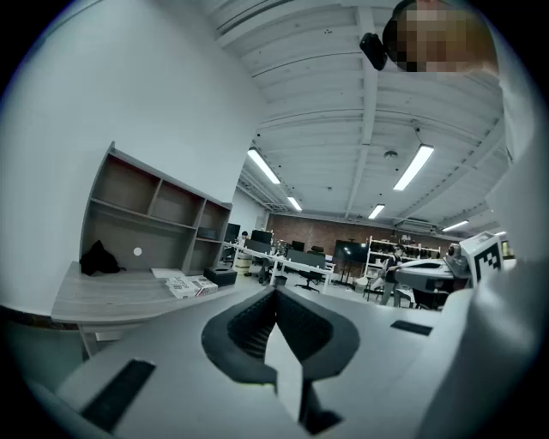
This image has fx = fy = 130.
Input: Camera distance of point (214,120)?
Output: Seen from the camera, point (214,120) lies at a depth of 33 inches.
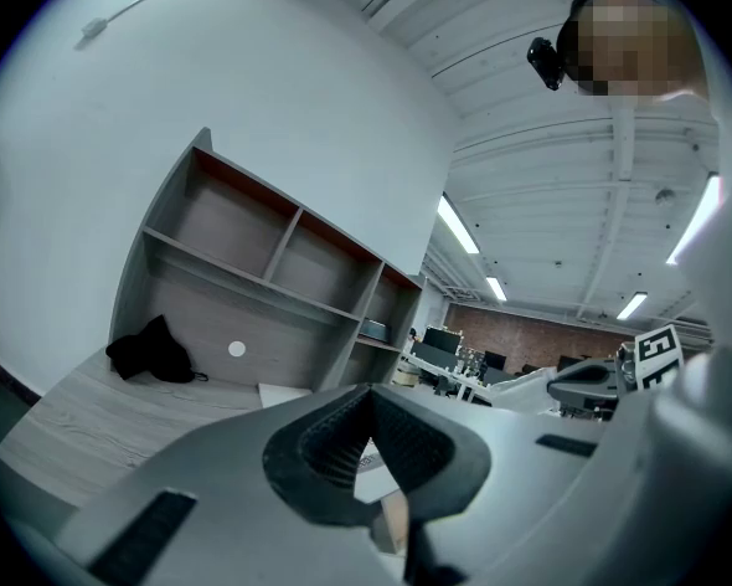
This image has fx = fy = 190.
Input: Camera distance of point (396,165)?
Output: Seen from the camera, point (396,165) lies at a depth of 30 inches.
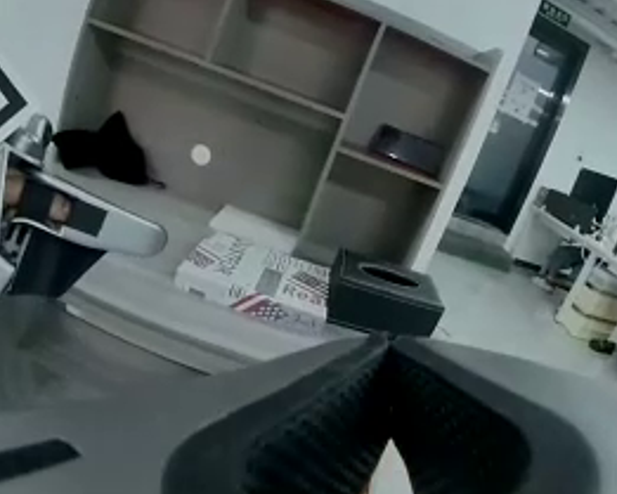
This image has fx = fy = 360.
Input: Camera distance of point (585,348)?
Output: Seen from the camera, point (585,348) lies at a depth of 97 inches.
